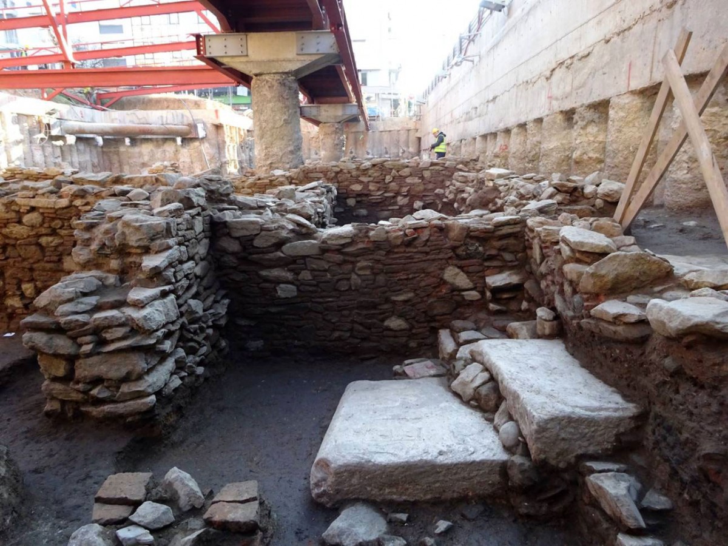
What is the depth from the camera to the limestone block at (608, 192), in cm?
466.0
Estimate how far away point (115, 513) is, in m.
2.391
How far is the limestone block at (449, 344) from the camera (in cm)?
449.2
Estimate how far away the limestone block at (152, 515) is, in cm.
237.9
